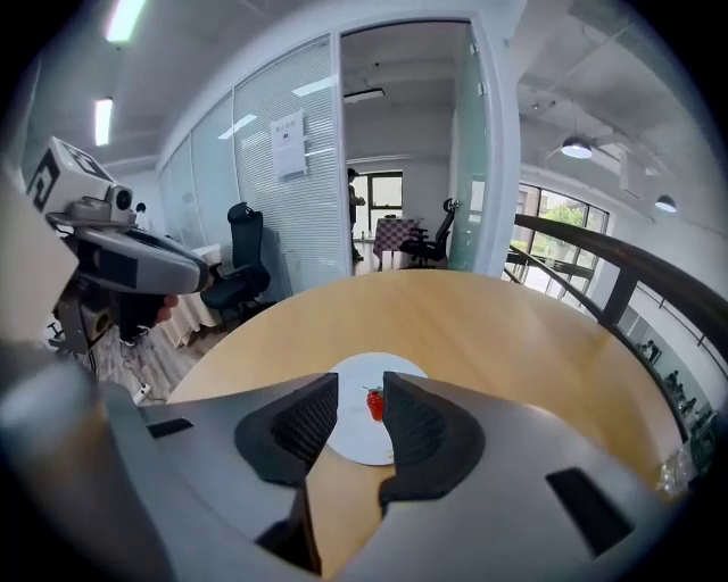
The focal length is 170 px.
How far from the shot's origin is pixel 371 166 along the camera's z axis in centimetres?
341.0

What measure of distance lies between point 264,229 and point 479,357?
5.495 ft

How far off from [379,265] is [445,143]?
2.808 metres

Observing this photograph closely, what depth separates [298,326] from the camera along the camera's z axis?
33.0 cm

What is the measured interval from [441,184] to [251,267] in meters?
3.722

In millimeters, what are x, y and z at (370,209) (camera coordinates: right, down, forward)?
(178, -2020, 4130)

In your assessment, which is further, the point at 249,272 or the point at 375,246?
the point at 375,246

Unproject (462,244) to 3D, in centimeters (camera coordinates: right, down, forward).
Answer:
(80.9, -36.3, 127.3)

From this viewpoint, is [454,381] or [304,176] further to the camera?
[304,176]

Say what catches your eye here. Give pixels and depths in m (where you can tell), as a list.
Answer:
- plate (366, 371): 0.229 m
- strawberry (373, 402)

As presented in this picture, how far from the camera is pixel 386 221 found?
2458 mm

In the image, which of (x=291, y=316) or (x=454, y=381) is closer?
(x=454, y=381)

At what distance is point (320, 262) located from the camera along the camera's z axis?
51.43 inches

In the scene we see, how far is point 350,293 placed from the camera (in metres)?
0.445

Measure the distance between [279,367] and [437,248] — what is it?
213.9cm

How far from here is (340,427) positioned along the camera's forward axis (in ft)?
0.525

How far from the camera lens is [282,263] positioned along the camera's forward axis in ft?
4.610

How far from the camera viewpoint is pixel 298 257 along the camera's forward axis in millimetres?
1362
